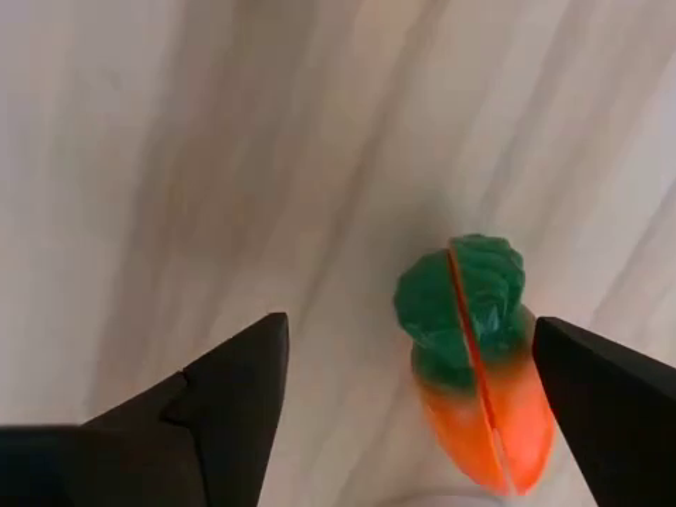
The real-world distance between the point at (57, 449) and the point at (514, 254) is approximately four inches.
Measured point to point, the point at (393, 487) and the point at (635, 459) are five inches apart.
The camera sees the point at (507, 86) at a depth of five inches.
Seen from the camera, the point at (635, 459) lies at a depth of three inches.
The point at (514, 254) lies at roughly four inches from the camera.
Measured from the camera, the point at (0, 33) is four inches away.
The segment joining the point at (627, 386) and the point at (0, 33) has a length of five inches.
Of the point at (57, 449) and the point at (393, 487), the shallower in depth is the point at (57, 449).
